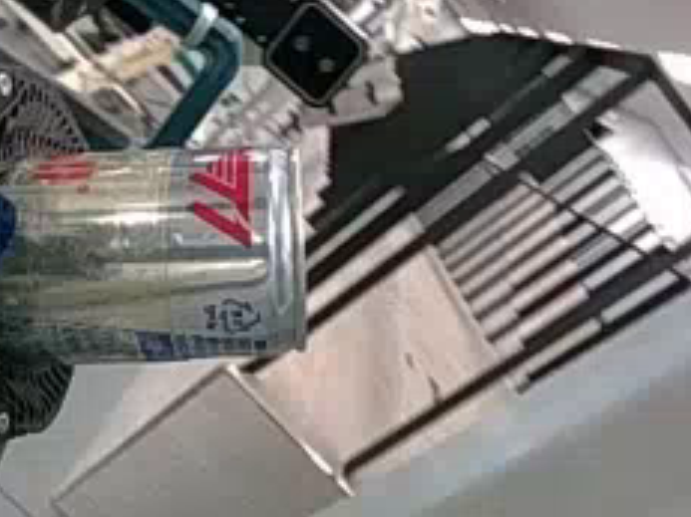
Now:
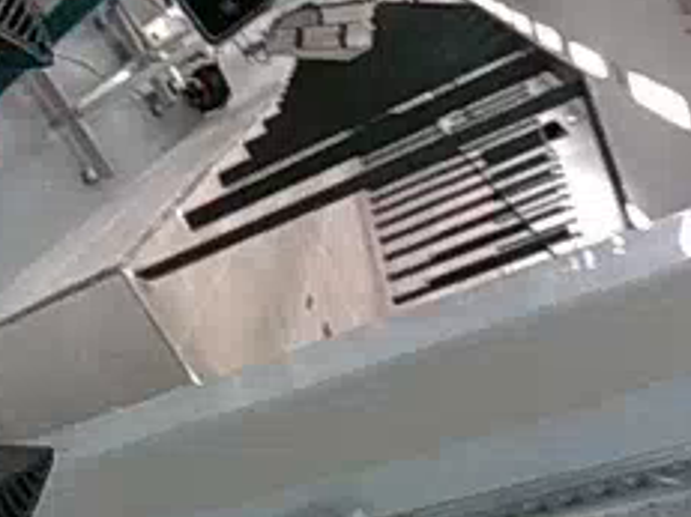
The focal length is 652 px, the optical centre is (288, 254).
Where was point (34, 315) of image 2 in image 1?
[150, 435]
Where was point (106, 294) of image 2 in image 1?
[216, 397]
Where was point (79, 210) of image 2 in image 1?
hidden
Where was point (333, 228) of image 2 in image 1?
[410, 284]
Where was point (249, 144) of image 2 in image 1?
[312, 219]
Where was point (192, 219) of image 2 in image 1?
hidden
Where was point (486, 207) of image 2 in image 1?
[554, 224]
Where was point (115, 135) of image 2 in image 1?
hidden
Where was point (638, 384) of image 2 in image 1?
out of view
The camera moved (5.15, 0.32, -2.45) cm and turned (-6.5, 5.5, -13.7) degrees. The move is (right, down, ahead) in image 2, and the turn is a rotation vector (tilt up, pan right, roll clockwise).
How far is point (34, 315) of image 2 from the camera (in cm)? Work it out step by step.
Match in image 1: (150, 435)
Lens distortion: small
Corrected for the turn = (150, 435) rotated by (6.5, -5.5, 13.7) degrees = (57, 317)
Parallax in x = 57 − 34 = 23 px
Pixels from centre = 57 − 288 = -231 px
Depth = (focal length × move right − pixels from centre × move ahead) / parallax = (652 × 5.15 − (-231) × (-2.45)) / 23 = (3357.8 − 565.95) / 23 = 2791.85 / 23 = 121.4 cm
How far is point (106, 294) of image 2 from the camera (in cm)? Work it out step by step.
Match in image 1: (216, 397)
Lens distortion: small
Corrected for the turn = (216, 397) rotated by (6.5, -5.5, 13.7) degrees = (131, 295)
Parallax in x = 131 − 106 = 25 px
Pixels from centre = 131 − 288 = -157 px
Depth = (focal length × move right − pixels from centre × move ahead) / parallax = (652 × 5.15 − (-157) × (-2.45)) / 25 = (3357.8 − 384.65) / 25 = 2973.15 / 25 = 118.9 cm
